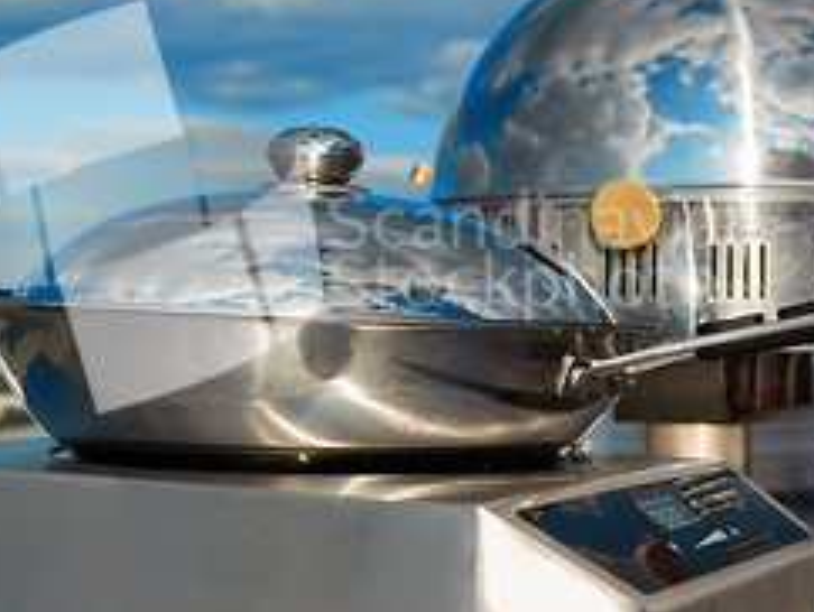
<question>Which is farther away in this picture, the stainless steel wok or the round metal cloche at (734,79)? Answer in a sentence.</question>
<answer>I'd go with the round metal cloche.</answer>
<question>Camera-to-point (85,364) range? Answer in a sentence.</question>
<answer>The depth is 36.9 inches.</answer>
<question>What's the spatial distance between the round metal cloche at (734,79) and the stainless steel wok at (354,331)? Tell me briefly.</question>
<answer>Straight line: 28.1 inches.</answer>
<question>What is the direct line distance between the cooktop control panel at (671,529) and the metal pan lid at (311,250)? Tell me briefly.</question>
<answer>Approximately 8.1 inches.</answer>
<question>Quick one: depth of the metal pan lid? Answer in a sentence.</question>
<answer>The camera is 37.0 inches from the metal pan lid.</answer>
